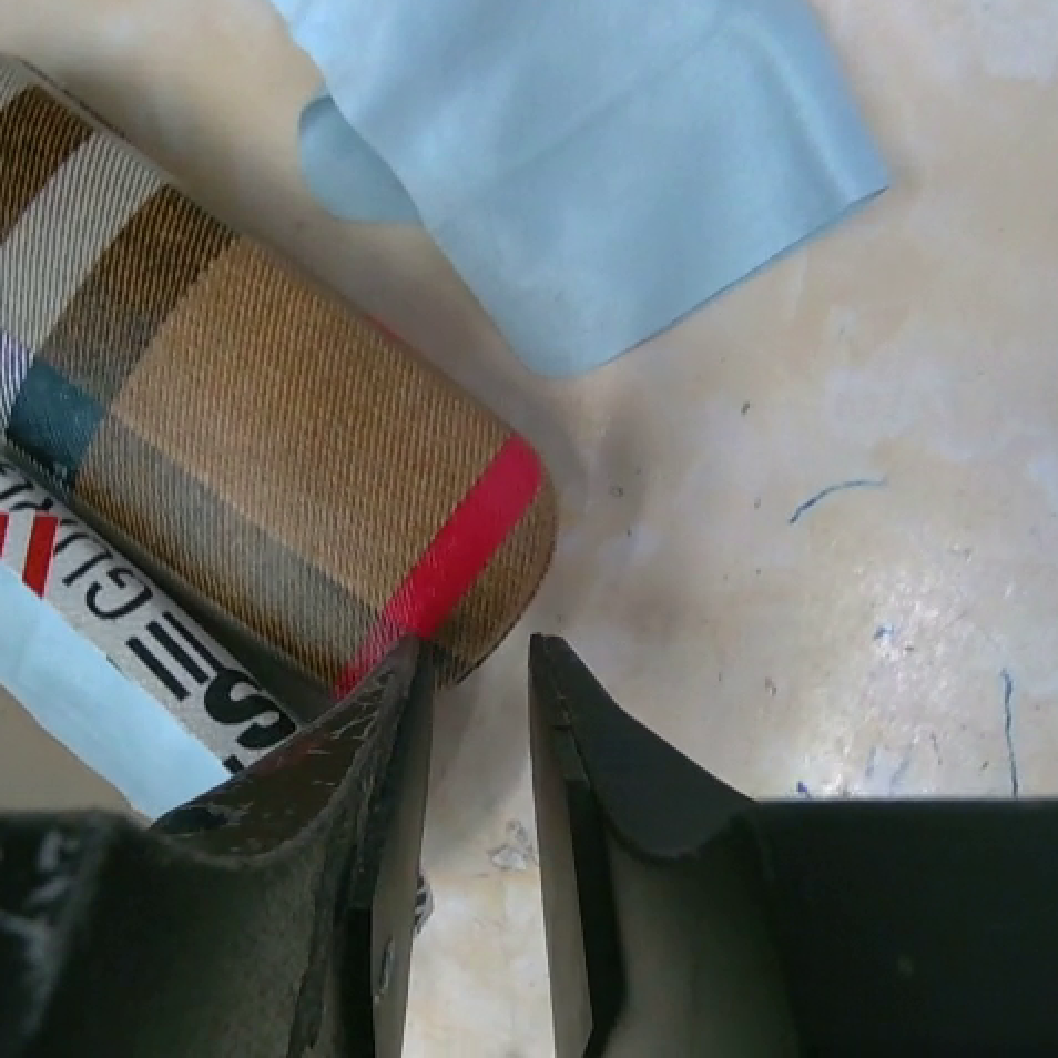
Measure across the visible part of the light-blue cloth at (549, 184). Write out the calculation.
Physical span: about 10.6 cm
Edges: (311, 184), (883, 184)
Span in pixels = 883 - 311 = 572 px
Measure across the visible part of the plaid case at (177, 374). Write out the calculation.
Physical span: about 5.8 cm
Edges: (76, 510), (269, 252)
Span in pixels = sqrt((269 - 76)^2 + (510 - 252)^2) = 322 px
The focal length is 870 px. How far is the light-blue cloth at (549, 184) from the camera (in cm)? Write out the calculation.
Depth = focal length * physical span / span in pixels = 870 * 10.6 / 572 = 16.1 cm
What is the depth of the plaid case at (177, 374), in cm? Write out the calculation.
Depth = focal length * physical span / span in pixels = 870 * 5.8 / 322 = 15.7 cm
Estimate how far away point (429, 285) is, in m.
0.172
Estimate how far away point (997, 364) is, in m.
0.151
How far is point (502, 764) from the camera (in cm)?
18.6
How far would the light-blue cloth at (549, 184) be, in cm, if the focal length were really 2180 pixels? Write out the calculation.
Depth = focal length * physical span / span in pixels = 2180 * 10.6 / 572 = 40.4 cm
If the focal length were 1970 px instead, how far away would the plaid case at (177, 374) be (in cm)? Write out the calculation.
Depth = focal length * physical span / span in pixels = 1970 * 5.8 / 322 = 35.5 cm
